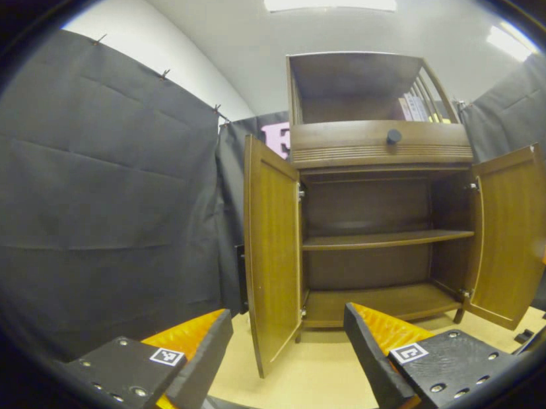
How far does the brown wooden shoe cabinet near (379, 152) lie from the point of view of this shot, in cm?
54.9 cm.
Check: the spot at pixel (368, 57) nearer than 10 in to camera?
no
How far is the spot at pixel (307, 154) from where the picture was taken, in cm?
I'd estimate 61.0 cm.
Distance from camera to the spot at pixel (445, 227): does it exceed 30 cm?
yes
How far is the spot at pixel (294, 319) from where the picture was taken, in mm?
I'd say 576 mm.
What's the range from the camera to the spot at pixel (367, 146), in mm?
I'd say 562 mm.
